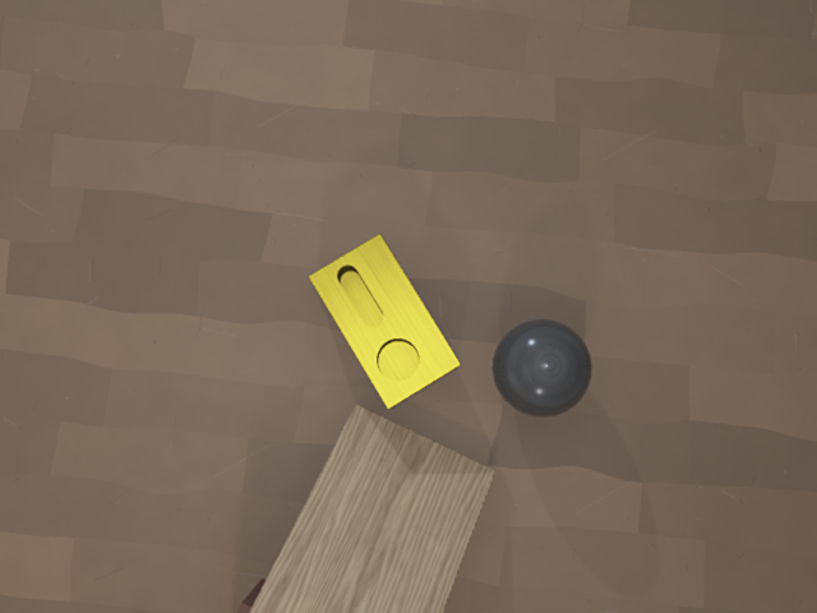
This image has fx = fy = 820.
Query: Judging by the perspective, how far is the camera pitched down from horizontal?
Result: 83°
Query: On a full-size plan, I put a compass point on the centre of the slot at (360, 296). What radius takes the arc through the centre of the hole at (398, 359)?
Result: 0.042 metres
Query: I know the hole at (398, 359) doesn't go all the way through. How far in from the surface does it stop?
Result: 0.025 metres
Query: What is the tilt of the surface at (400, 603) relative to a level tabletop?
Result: 28°
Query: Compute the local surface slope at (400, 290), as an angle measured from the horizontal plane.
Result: 0°
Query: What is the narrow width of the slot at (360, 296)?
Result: 0.012 metres
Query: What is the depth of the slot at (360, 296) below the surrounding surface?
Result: 0.022 metres
